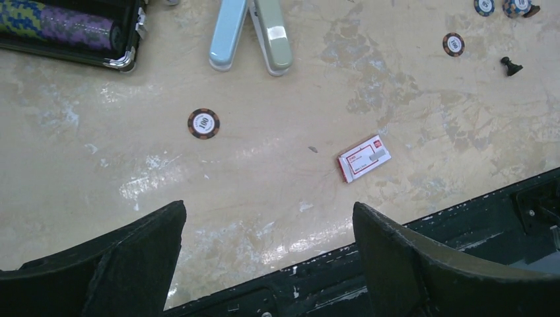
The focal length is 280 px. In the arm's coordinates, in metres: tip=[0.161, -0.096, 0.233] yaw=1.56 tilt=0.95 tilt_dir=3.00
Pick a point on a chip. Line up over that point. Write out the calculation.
Chip: pixel (203, 122)
Spot straight below the gripper: (243, 195)
Offset right in the picture ≈ -0.054 m
Offset up in the picture ≈ 0.092 m
Picture right, in the arm's axes = (cos(yaw), sin(yaw)) = (cos(1.56), sin(1.56)) = (0.011, 1.000)
Picture up, in the arm's axes = (-sin(yaw), cos(yaw)) = (-1.000, 0.011)
Move = offset right · picture right + offset up · picture up = -0.054 · (0.011, 1.000) + 0.092 · (-1.000, 0.011) = (-0.093, -0.053) m
New position = tip + move = (0.161, -0.096) + (-0.093, -0.053) = (0.068, -0.149) m
Length of the move = √((-0.093)² + (-0.053)²) = 0.107 m
Lined up already (within 0.02 m)? 0.107 ≥ 0.02, so no
